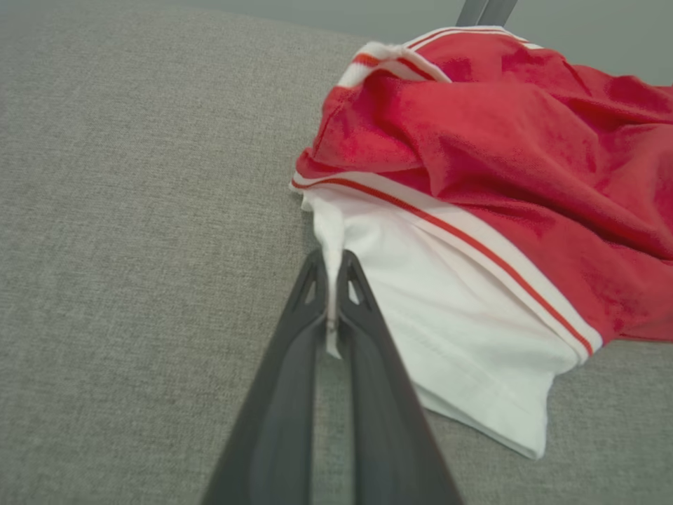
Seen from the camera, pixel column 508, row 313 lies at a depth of 15.2 cm.
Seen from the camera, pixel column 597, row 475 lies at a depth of 13.5 cm.
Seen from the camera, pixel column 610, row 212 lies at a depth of 15.2 cm.
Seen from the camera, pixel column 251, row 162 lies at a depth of 18.1 cm.
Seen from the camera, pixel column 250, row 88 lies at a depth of 21.5 cm.
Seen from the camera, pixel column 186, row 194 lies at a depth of 16.5 cm.
